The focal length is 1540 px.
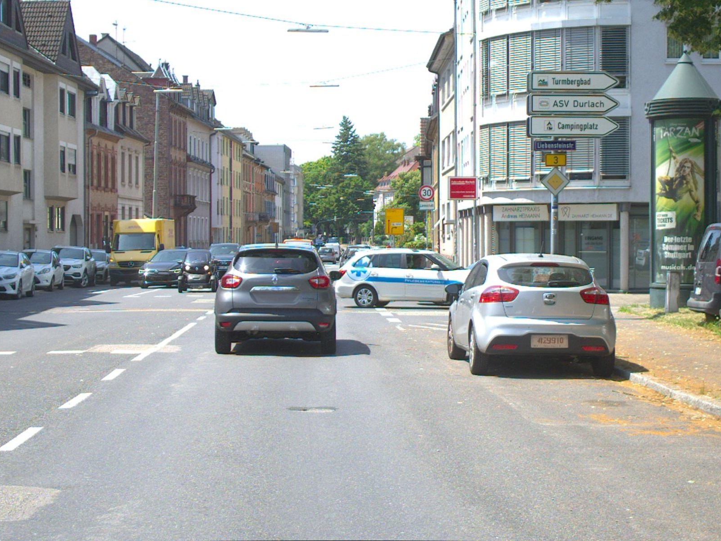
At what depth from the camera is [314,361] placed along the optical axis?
20.9 m

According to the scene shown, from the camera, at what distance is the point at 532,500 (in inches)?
376

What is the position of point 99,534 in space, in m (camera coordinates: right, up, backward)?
(-1.40, -1.41, -8.25)

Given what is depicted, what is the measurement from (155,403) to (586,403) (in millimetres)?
4290

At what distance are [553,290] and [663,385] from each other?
1.81 m

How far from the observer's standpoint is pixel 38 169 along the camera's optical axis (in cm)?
6536

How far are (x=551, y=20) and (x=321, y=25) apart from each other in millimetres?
7200

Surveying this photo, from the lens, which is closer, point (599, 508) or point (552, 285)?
point (599, 508)

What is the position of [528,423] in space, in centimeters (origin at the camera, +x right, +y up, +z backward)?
(148, -134, -1361)

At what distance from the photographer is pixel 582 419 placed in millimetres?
14096

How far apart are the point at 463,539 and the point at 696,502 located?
208 cm

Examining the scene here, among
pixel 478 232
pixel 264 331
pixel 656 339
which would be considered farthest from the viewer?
pixel 478 232

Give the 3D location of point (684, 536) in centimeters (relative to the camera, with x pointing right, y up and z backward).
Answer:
(176, -143, -841)

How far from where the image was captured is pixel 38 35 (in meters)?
65.2

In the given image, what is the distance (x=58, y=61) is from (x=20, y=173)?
807 cm

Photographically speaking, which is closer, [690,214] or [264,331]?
[264,331]

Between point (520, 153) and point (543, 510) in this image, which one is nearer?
point (543, 510)

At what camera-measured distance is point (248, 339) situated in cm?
2183

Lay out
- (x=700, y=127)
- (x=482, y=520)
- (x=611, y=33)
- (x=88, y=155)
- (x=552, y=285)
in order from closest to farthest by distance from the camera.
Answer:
1. (x=482, y=520)
2. (x=552, y=285)
3. (x=700, y=127)
4. (x=611, y=33)
5. (x=88, y=155)

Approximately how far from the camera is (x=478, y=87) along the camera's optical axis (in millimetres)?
59638

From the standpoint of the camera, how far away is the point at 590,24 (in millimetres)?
47449

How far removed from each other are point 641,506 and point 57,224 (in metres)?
64.3

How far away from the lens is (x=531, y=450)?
11.9 metres
